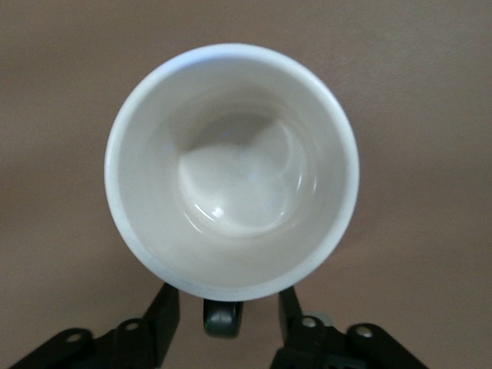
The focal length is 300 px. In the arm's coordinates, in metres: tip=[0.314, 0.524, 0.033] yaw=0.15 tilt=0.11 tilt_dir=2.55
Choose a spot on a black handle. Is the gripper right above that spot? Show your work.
Black handle: pixel (222, 319)
Spot straight below the gripper: (228, 294)
Offset right in the image ≈ 0.001 m
Offset up in the image ≈ -0.003 m
Image right, in the arm's axes = (cos(yaw), sin(yaw)) = (cos(0.15), sin(0.15)) = (0.989, 0.149)
Image up, in the arm's axes = (-sin(yaw), cos(yaw)) = (-0.149, 0.989)
Move = offset right × image right + offset up × image up = 0.001 × (0.989, 0.149) + (-0.003) × (-0.149, 0.989) = (0.001, -0.003) m
Target = tip + move = (0.314, 0.524) + (0.001, -0.003) = (0.315, 0.521) m
Distance to move = √(0.001² + (-0.003)²) = 0.003 m
Lined up (within 0.02 m)? 0.003 < 0.02, so yes
